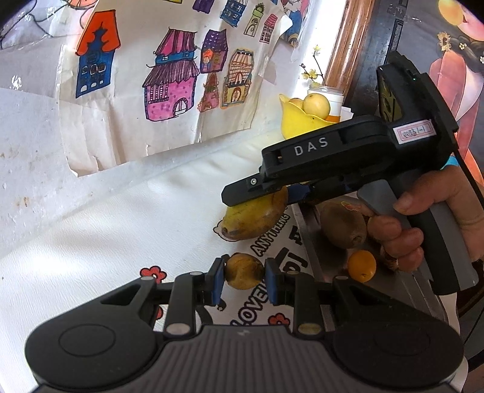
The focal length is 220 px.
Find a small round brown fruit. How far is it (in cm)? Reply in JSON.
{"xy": [244, 271], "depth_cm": 13.8}
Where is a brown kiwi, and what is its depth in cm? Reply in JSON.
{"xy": [343, 227], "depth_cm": 22.8}
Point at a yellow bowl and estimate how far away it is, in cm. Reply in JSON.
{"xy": [296, 123], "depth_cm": 43.8}
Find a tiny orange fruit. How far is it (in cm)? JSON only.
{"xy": [362, 262], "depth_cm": 20.2}
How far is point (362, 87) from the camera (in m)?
0.631
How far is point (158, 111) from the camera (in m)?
0.225
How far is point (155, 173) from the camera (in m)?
0.275
